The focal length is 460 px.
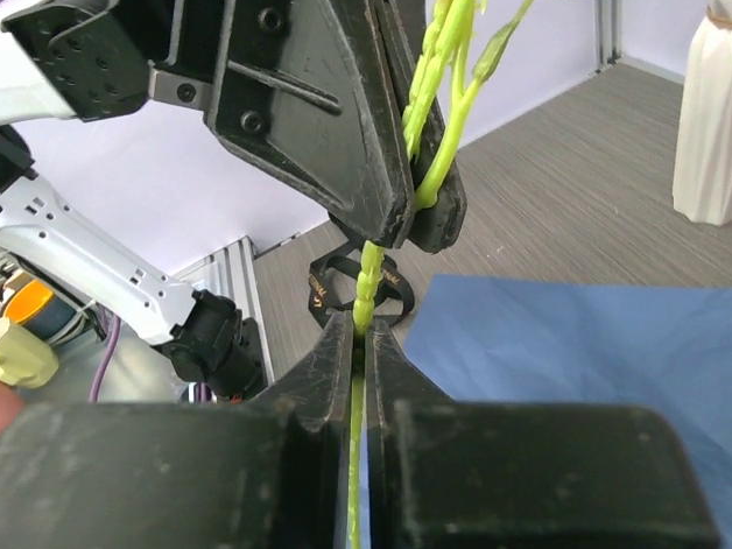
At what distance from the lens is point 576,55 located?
0.78m

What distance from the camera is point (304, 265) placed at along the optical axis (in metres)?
0.71

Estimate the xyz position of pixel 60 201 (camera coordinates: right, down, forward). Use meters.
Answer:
(-0.284, -0.068, 0.420)

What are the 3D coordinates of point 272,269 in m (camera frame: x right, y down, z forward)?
(-0.151, -0.007, 0.738)

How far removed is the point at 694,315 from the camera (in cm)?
40.4

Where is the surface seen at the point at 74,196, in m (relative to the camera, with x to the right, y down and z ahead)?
(-0.446, -0.119, 0.693)

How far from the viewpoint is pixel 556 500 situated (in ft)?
0.10

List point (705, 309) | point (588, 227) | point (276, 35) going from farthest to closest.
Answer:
point (588, 227) → point (705, 309) → point (276, 35)

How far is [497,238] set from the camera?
597 mm

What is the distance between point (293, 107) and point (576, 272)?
0.47m

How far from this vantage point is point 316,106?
0.12 meters

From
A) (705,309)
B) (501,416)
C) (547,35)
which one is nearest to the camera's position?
(501,416)

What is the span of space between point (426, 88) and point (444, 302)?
0.47m

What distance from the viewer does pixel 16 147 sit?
1.262 ft

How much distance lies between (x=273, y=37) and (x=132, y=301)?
38.7cm

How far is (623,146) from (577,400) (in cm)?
38.5

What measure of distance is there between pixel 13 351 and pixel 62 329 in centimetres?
9.7

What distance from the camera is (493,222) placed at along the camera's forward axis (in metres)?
0.62

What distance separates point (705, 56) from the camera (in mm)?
382

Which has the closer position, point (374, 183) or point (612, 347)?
point (374, 183)

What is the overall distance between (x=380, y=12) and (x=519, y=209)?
0.54 meters

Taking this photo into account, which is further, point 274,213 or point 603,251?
point 274,213

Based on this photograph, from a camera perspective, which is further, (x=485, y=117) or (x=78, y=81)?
(x=485, y=117)
